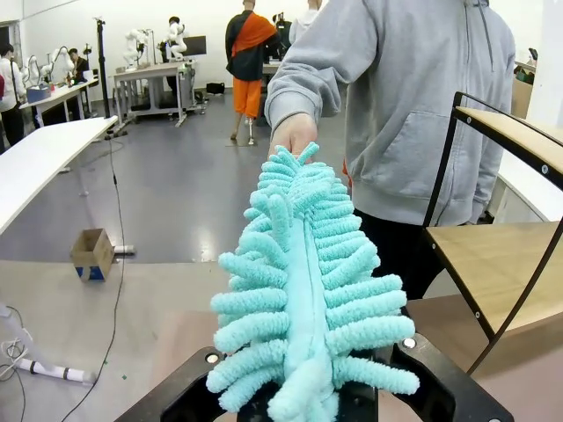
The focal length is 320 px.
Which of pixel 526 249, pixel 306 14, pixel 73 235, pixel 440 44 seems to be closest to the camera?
pixel 526 249

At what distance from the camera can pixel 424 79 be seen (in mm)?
538

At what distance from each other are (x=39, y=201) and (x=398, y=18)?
3296mm

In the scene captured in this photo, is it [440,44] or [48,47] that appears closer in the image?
[440,44]

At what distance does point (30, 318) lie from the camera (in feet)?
4.60

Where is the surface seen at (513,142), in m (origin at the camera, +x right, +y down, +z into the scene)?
(0.213, -0.067, 0.234)

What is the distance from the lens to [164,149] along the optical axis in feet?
11.56

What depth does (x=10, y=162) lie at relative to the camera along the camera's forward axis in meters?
1.10

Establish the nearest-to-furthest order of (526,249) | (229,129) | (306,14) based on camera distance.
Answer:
(526,249) → (306,14) → (229,129)

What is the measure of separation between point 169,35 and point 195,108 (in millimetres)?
1271

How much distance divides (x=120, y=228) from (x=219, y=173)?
3.651ft

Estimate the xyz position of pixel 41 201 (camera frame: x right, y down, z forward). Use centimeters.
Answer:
(-234.4, -14.0, 250.5)

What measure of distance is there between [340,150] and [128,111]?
3.33 meters

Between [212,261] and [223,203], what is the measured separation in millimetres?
723

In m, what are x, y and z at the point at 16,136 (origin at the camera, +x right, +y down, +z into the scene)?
(-3.443, -1.031, 3.022)

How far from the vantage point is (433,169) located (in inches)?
24.34

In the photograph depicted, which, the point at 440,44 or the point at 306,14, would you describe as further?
the point at 306,14

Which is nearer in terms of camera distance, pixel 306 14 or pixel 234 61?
pixel 306 14

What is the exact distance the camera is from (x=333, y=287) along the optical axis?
0.341ft

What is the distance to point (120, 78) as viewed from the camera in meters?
3.76

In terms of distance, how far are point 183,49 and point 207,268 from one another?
3844mm

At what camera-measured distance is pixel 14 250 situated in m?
1.89

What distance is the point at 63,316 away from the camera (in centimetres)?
145.7
